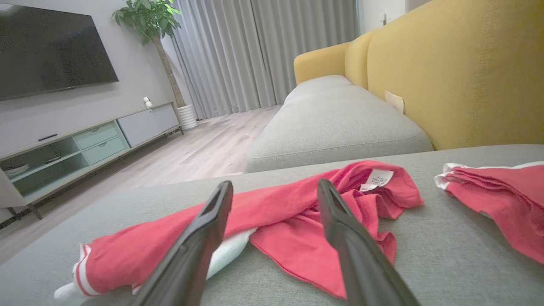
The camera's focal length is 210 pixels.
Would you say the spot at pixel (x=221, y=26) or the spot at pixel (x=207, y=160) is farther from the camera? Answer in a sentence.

It would be the spot at pixel (x=221, y=26).

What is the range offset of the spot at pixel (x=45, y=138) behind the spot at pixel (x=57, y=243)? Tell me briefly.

Around 143.3 centimeters, I think.

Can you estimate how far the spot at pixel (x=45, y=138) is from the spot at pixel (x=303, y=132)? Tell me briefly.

About 240.7 centimeters, straight-line.

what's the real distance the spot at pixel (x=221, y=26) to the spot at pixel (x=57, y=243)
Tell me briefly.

Around 388.7 centimeters.

